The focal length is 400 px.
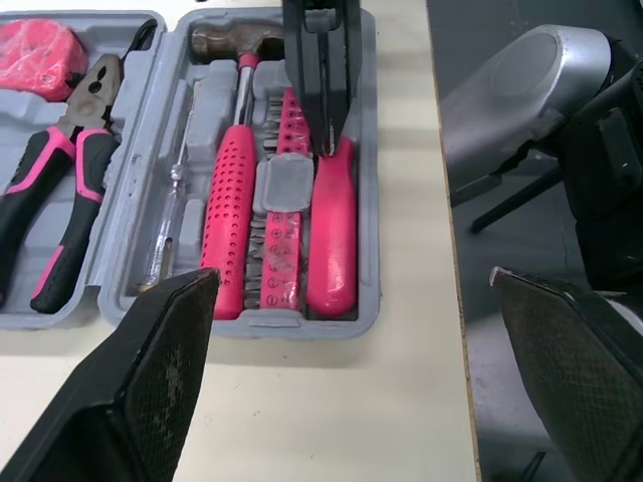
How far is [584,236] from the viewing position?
27.4 centimetres

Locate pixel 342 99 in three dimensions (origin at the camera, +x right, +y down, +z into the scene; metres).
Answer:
(0.008, -0.062, 0.172)

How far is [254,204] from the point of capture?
0.191m

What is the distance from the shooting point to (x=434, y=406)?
0.547ft

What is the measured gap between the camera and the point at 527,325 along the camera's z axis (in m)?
0.086

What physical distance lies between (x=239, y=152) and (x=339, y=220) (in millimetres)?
62

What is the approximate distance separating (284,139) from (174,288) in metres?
0.140

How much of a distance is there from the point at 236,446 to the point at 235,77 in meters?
0.190

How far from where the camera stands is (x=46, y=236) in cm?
19.4

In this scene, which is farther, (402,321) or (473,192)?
(473,192)

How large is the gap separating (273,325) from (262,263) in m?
0.037

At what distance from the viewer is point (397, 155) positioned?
218 mm

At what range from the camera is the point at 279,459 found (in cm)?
16.1

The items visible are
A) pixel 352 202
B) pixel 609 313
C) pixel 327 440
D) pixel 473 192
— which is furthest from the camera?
pixel 473 192

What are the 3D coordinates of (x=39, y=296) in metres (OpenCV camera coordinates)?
(-0.124, 0.024, 0.171)

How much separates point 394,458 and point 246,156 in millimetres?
152

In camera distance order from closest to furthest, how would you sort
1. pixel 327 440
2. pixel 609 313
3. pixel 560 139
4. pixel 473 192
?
1. pixel 609 313
2. pixel 327 440
3. pixel 560 139
4. pixel 473 192

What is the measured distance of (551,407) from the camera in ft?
0.253

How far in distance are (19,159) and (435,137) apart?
23.3 cm

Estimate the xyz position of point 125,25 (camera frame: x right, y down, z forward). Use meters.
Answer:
(-0.125, -0.136, 0.245)

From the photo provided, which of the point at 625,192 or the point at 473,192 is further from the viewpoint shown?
the point at 473,192

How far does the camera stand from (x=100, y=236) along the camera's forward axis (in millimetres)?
182

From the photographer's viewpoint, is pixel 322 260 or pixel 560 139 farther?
pixel 560 139
